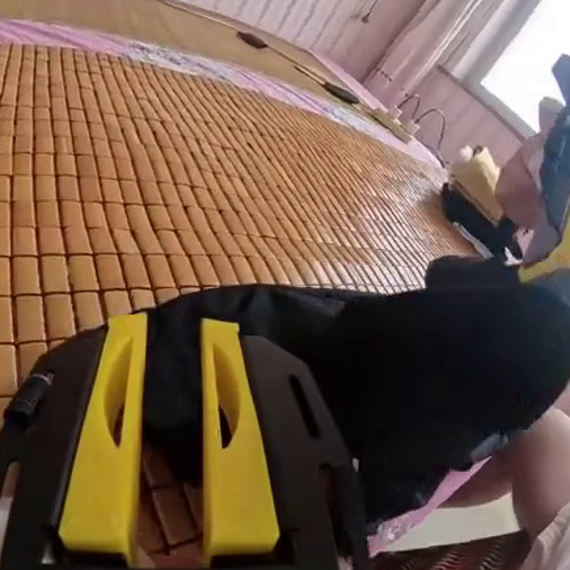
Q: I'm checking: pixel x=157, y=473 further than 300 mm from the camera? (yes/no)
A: No
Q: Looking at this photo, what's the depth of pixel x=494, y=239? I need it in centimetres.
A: About 111.3 cm
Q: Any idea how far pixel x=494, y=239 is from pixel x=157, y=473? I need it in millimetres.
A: About 1201 mm
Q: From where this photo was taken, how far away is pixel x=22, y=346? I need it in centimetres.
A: About 22.8 cm
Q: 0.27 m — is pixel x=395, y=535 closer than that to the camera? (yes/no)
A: No
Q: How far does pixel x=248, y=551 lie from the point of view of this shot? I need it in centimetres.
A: About 5.8 cm
